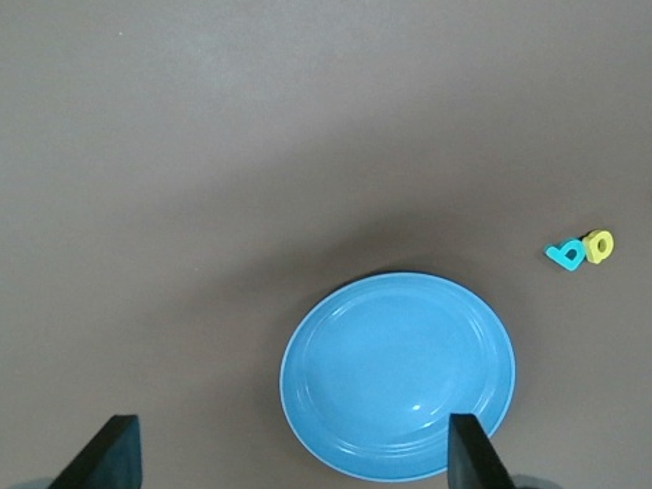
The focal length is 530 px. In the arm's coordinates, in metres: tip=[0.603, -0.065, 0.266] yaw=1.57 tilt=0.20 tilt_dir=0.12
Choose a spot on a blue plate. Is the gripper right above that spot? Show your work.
Blue plate: at (399, 351)
Spot straight below the gripper: (307, 208)
Error right in the image ≈ 0.076 m
Error up in the image ≈ -0.128 m
Image right, in the arm's axes = (cos(yaw), sin(yaw)) = (cos(1.57), sin(1.57)) = (0.001, 1.000)
Image up, in the arm's axes = (-sin(yaw), cos(yaw)) = (-1.000, 0.001)
Move = error right × image right + error up × image up = 0.076 × (0.001, 1.000) + (-0.128) × (-1.000, 0.001) = (0.128, 0.076) m
Goal = tip + move = (0.603, -0.065) + (0.128, 0.076) = (0.731, 0.011) m
Distance to move = √(0.128² + 0.076²) = 0.149 m
Lined up (within 0.02 m)? 0.149 ≥ 0.02, so no
